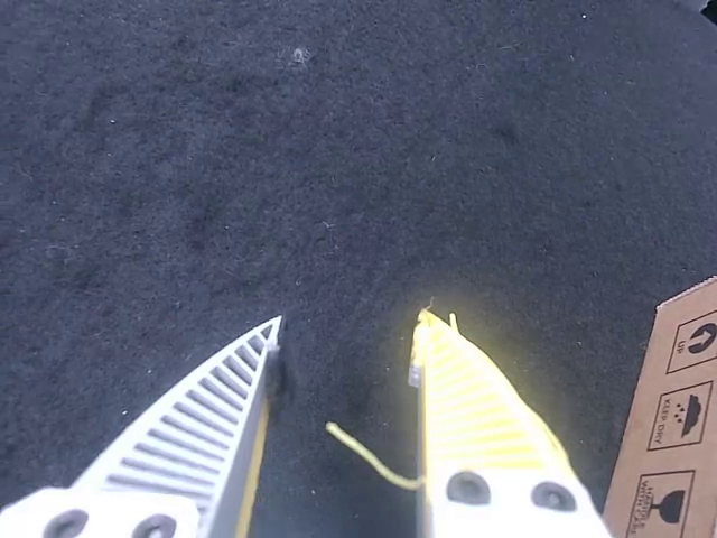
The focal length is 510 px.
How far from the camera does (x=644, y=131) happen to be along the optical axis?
0.25 m

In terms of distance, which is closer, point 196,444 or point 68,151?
point 196,444

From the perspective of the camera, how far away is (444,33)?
25.4cm

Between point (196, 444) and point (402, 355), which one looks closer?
point (196, 444)

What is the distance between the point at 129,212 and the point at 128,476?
11.8 centimetres

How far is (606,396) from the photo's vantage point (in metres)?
0.19

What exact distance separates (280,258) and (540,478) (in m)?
0.12

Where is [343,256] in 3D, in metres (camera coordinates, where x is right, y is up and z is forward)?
(-0.001, 0.003, 0.188)

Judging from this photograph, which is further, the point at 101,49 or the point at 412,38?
the point at 412,38

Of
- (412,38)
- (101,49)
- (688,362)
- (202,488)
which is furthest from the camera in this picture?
(412,38)

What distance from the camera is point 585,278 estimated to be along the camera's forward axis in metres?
0.21

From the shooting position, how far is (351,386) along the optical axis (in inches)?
6.66

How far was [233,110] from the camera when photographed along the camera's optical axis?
20.6 cm

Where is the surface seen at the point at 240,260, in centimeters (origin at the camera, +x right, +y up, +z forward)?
(-3.7, 0.1, 17.9)

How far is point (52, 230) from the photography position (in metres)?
0.17

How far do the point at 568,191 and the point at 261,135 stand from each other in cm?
13.4

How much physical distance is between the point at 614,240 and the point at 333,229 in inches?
4.81

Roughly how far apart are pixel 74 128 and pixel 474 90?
0.17 meters

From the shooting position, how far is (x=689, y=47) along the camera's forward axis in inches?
11.73

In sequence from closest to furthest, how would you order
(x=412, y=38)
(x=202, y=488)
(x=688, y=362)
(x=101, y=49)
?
(x=202, y=488) < (x=688, y=362) < (x=101, y=49) < (x=412, y=38)

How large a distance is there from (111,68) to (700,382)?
238mm

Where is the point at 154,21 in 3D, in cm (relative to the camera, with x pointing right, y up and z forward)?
(-8.1, 10.2, 21.8)

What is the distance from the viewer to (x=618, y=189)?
0.23 metres
